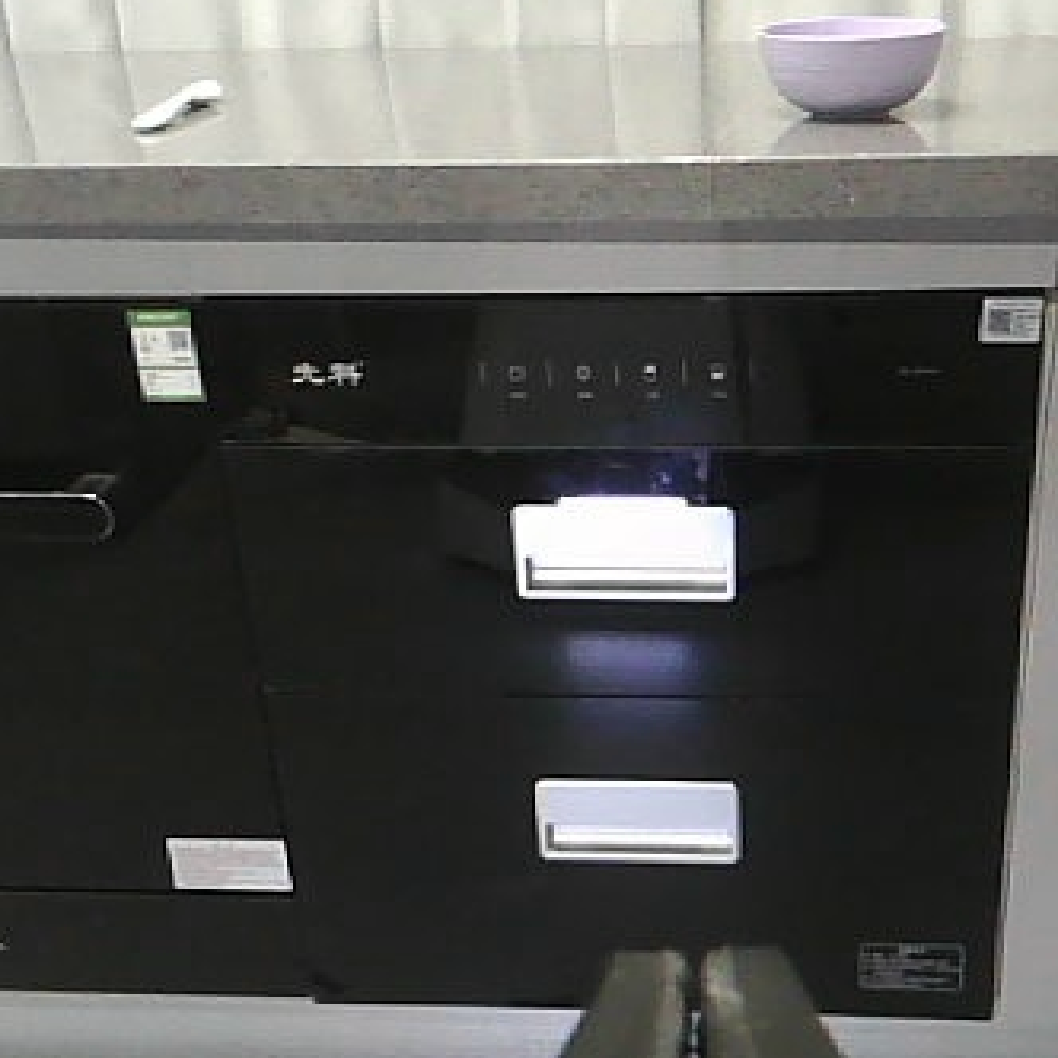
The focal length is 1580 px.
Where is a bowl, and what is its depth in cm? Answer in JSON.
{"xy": [839, 68], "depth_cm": 108.1}
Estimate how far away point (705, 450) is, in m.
1.13
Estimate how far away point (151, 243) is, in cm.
108.3
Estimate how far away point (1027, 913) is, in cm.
129.1
